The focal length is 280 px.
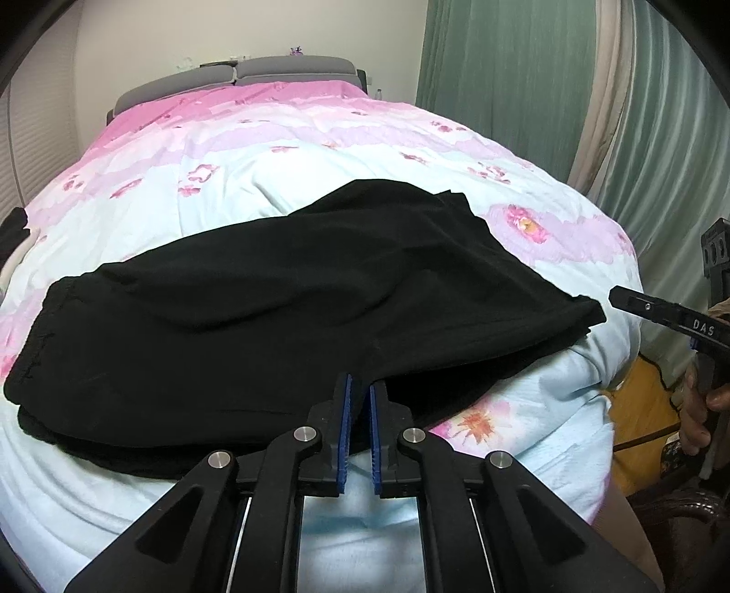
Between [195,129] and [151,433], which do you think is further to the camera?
[195,129]

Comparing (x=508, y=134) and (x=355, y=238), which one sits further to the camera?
(x=508, y=134)

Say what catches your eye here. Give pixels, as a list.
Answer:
- grey headboard [237,77]

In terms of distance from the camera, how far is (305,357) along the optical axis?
17.0 cm

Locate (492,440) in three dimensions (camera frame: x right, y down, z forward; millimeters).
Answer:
(80, 80, 146)

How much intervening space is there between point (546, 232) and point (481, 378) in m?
0.335

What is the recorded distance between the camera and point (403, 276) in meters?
0.212

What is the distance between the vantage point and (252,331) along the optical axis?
0.178 meters

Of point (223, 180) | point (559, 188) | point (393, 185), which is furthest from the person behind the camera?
point (559, 188)

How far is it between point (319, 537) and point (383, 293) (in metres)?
0.163

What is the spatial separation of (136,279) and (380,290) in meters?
0.209

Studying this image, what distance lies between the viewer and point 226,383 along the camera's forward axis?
15.4 centimetres

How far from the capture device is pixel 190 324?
0.571 feet

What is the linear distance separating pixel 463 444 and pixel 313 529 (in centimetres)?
9.7

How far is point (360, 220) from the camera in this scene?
0.250 meters

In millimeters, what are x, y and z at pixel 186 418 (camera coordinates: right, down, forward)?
(-105, 65, 134)

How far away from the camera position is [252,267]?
206 millimetres

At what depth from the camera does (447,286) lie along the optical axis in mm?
212
